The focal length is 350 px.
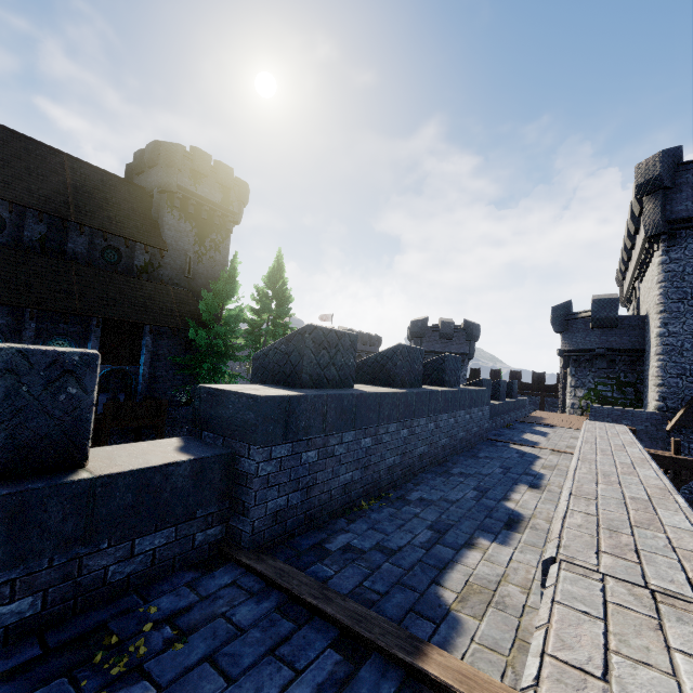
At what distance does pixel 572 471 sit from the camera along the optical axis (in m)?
4.12

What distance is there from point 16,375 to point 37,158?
1148 inches

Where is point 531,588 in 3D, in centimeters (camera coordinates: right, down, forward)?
(186, 244, 350)

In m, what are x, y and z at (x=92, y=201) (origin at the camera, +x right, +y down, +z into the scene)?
(-17.44, -9.93, 23.80)

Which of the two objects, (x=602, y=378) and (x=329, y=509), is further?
(x=602, y=378)

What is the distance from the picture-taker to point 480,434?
10.8 meters

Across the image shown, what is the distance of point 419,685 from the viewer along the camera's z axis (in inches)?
90.7

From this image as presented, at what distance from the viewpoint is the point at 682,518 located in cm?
285

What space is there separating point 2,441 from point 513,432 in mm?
14503

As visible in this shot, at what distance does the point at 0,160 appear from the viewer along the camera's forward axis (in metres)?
20.3

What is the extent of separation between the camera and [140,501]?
3.01 m

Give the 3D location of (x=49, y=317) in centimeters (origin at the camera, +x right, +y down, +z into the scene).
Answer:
(-1639, -158, 1911)

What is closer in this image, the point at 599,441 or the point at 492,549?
the point at 492,549

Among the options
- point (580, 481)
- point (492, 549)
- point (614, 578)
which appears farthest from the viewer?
point (492, 549)

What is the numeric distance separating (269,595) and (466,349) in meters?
34.7

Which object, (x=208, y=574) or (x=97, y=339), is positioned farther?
(x=97, y=339)

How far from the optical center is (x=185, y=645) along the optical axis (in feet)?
8.05

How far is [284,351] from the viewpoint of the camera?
5.43 metres

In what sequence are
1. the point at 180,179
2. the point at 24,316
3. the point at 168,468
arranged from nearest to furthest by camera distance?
the point at 168,468
the point at 24,316
the point at 180,179

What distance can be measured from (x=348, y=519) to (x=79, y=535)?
3094mm

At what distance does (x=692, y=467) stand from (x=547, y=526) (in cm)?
685

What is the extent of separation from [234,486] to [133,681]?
1.71m

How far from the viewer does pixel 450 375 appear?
10.3m
